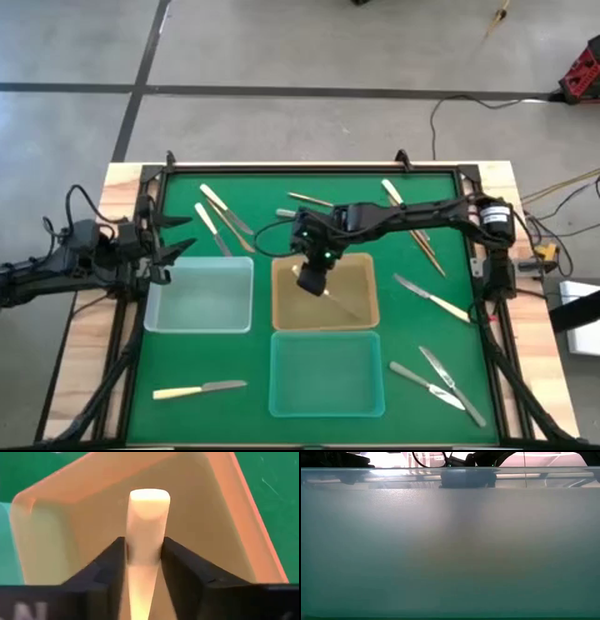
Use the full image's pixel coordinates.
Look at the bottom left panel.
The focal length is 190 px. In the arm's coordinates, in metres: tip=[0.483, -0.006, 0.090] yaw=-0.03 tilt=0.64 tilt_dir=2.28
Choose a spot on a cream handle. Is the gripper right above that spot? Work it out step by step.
Cream handle: at (147, 530)
Spot straight below the gripper: (148, 547)
Gap right in the picture ≈ 0.006 m
Gap up in the picture ≈ 0.009 m
Picture right, in the arm's axes = (cos(yaw), sin(yaw)) = (cos(-0.03), sin(-0.03)) = (1.000, -0.030)
Picture up, in the arm's axes = (-sin(yaw), cos(yaw)) = (0.030, 1.000)
Move = gap right * picture right + gap up * picture up = 0.006 * (1.000, -0.030) + 0.009 * (0.030, 1.000) = (0.006, 0.009) m
New position = tip + move = (0.483, -0.006) + (0.006, 0.009) = (0.489, 0.003) m
Length of the move = sqrt(0.006^2 + 0.009^2) = 0.011 m
Lined up (within 0.02 m)? 0.011 < 0.02, so yes
